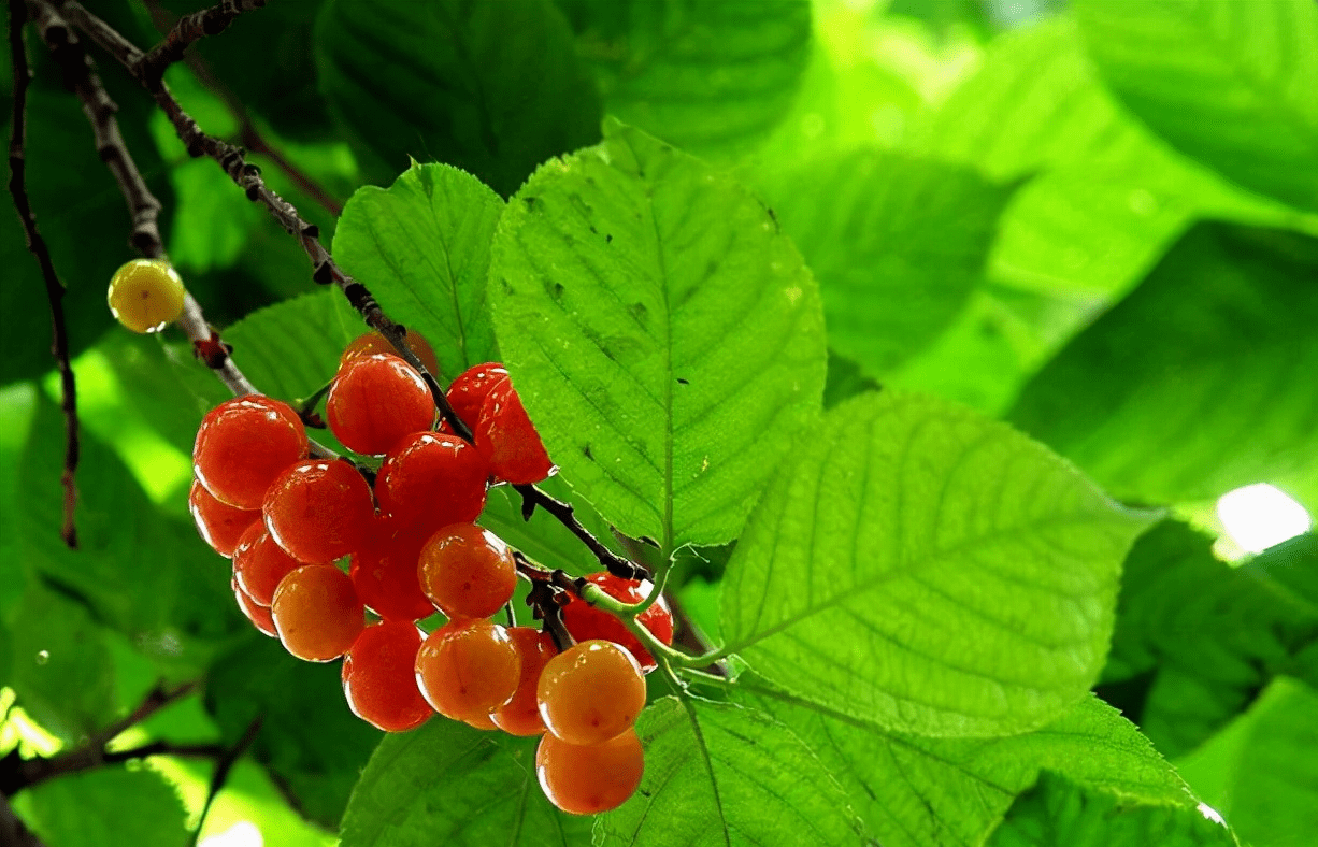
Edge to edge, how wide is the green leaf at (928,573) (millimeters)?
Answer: 52 mm
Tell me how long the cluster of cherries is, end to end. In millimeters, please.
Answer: 82 mm
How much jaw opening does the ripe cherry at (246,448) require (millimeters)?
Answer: 18 mm
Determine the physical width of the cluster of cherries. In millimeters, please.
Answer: 44 mm
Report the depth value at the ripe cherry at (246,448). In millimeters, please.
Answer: 260 mm
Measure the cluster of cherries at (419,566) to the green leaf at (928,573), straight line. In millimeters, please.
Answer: 73 mm
